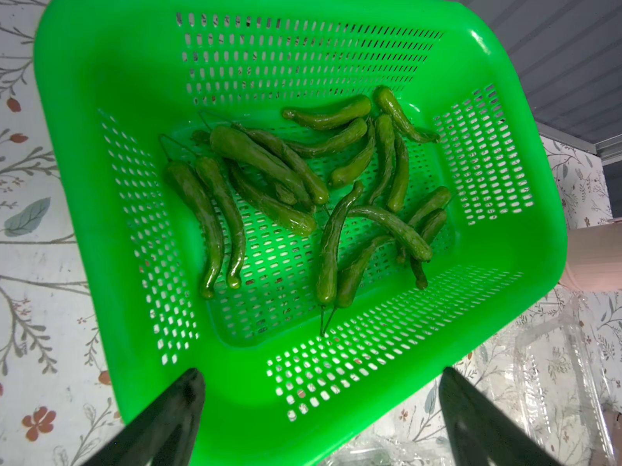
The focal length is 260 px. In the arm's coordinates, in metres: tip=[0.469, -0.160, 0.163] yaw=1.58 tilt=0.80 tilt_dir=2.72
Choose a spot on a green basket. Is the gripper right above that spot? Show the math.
Green basket: at (67, 121)
Going straight down, the gripper lands at: (253, 337)
Offset right in the image ≈ -0.103 m
Offset up in the image ≈ 0.099 m
Image right, in the arm's axes = (cos(yaw), sin(yaw)) = (cos(1.58), sin(1.58)) = (-0.009, 1.000)
Image up, in the arm's axes = (-sin(yaw), cos(yaw)) = (-1.000, -0.009)
Move = offset right * image right + offset up * image up = -0.103 * (-0.009, 1.000) + 0.099 * (-1.000, -0.009) = (-0.098, -0.104) m
New position = tip + move = (0.469, -0.160) + (-0.098, -0.104) = (0.371, -0.264) m
Length of the move = sqrt((-0.098)^2 + (-0.104)^2) = 0.143 m
Lined up (within 0.02 m)? 0.143 >= 0.02, so no
